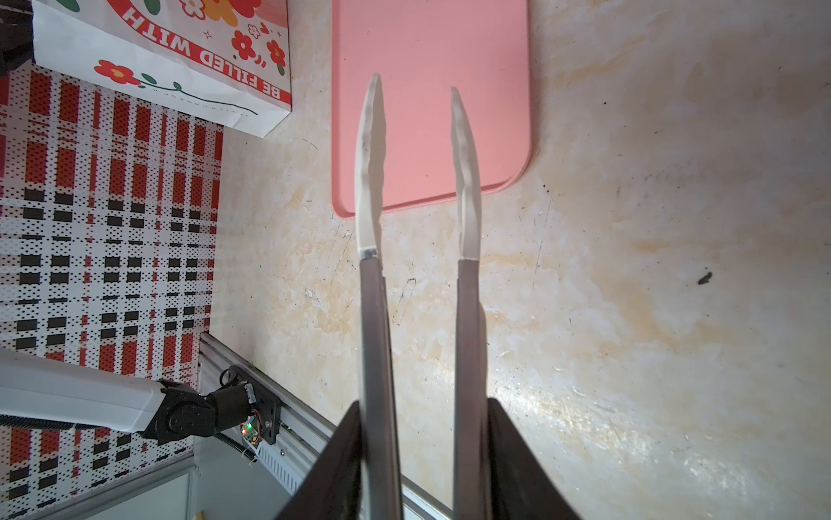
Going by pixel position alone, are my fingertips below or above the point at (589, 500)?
above
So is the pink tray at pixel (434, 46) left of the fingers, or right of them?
right
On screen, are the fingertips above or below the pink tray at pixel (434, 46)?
below
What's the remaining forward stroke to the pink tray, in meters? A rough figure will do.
0.31 meters
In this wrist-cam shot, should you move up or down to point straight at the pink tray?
up
